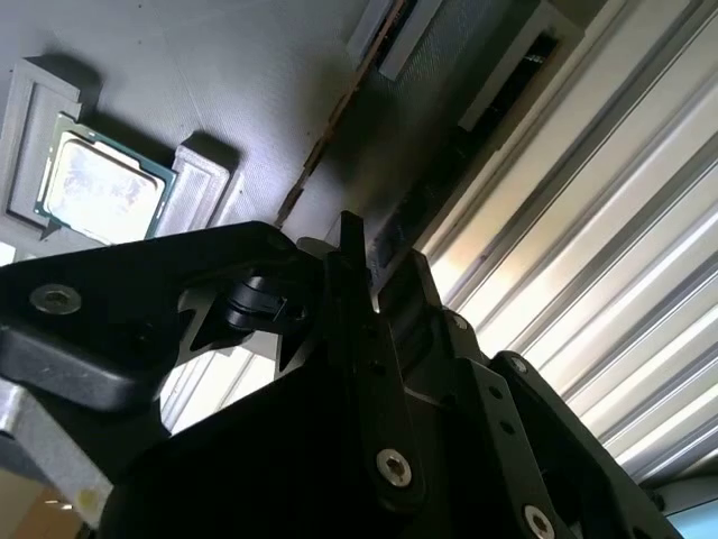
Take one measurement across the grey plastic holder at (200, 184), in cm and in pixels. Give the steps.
Real span ≈ 1.5 cm
Edges: (173, 191), (219, 202)
Span in the image = sqrt((219 - 173)^2 + (202 - 191)^2) = 47 px
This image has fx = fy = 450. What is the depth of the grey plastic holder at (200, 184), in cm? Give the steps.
Depth = focal length * real span / span in the image = 450 * 1.5 / 47 = 14.4 cm
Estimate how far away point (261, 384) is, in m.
0.208
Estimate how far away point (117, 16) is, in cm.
12.7
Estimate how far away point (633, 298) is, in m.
0.186
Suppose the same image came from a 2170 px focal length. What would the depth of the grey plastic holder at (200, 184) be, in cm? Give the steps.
Depth = focal length * real span / span in the image = 2170 * 1.5 / 47 = 69.3 cm
